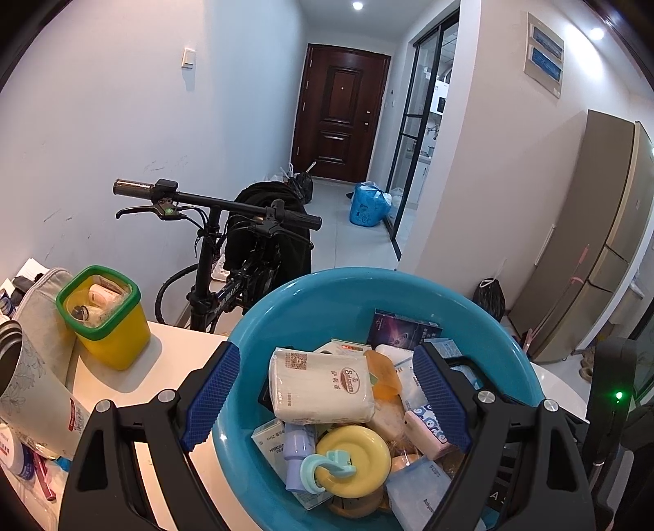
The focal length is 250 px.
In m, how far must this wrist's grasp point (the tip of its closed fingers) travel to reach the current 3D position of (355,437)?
0.077

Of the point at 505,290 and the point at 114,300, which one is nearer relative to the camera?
the point at 114,300

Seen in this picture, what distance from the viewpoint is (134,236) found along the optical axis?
676mm

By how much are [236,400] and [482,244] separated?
151.7 centimetres

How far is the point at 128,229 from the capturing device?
639mm

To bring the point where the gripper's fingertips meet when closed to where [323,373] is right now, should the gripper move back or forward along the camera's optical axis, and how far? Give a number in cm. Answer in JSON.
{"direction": "forward", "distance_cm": 4.1}

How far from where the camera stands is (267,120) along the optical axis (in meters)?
1.886

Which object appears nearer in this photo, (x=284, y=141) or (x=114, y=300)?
(x=114, y=300)

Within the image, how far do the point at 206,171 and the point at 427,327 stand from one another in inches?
49.44

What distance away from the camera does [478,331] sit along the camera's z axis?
10.97 inches

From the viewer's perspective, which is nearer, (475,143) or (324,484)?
(324,484)

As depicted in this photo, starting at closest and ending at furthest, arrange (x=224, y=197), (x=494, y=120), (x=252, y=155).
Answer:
(x=494, y=120)
(x=224, y=197)
(x=252, y=155)

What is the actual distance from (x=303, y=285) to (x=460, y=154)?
1171mm

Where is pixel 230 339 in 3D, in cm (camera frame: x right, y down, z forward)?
(-8.3, 5.5, 20.2)

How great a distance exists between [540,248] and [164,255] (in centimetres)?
215.9

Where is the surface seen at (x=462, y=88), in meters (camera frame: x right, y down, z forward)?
(0.685, -0.947, 0.860)

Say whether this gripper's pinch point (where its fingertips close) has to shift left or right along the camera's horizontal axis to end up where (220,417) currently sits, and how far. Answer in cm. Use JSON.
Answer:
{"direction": "left", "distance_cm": 7.4}

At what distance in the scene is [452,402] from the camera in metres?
0.074

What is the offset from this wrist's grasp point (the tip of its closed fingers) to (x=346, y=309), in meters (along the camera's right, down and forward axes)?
(0.025, 0.007, 0.178)

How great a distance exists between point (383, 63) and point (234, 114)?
2.736m

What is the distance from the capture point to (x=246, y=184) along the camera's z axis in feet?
5.830

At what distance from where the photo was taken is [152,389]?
22.4cm

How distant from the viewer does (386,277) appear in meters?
0.318

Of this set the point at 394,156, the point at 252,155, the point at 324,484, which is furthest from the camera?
the point at 394,156

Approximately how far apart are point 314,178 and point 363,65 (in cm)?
193.2

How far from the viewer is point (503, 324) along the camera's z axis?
4.870 feet

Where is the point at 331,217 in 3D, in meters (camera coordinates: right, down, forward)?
(0.048, -0.582, 2.488)
